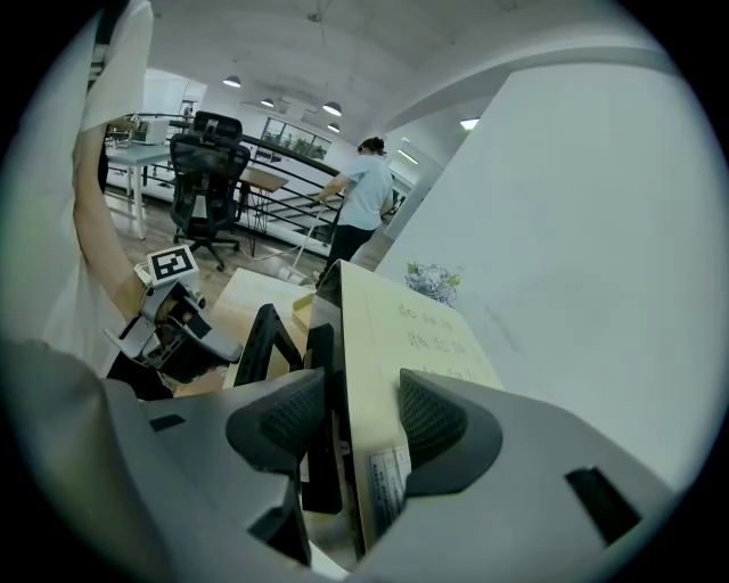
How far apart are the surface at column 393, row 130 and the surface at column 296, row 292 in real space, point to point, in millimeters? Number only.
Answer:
4345
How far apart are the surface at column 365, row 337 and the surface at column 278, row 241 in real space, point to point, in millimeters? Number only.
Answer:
2166
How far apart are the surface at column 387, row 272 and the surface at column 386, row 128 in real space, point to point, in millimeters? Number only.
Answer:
3996
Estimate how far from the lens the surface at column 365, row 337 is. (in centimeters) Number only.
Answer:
12.6
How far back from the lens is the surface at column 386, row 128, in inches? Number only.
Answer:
117.4
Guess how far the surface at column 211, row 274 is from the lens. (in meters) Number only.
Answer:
1.145
